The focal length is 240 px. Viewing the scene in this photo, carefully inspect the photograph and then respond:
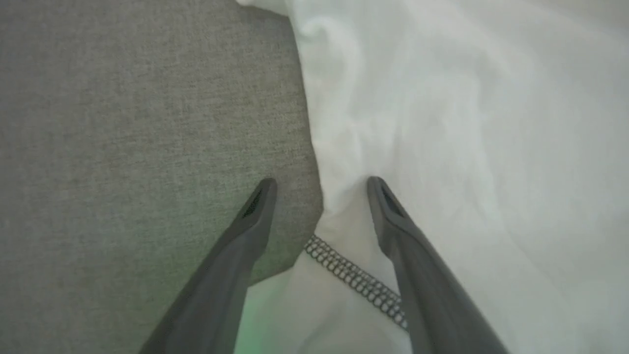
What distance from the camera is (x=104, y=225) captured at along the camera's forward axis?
0.111 meters

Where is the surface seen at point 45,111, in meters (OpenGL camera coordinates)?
(-0.129, 0.027, -0.110)

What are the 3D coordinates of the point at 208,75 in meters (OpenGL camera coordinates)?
(-0.050, 0.044, -0.114)

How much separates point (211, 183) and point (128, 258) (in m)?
0.053

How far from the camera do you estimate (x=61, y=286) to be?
11.0 cm

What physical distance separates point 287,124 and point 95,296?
12.4cm

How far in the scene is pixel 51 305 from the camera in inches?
4.30

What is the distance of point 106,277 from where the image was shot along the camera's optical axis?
4.37 inches

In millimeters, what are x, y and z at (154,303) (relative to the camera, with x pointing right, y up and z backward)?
(-75, -64, -111)

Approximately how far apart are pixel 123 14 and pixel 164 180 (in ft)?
0.274

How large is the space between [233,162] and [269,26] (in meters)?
0.068

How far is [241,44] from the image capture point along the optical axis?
0.115 metres

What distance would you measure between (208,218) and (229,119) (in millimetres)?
48

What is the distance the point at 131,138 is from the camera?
11.2cm

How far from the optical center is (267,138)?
11.3 cm

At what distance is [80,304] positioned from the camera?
11.1 centimetres

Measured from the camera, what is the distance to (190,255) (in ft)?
0.367

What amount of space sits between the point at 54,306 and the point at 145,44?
136mm
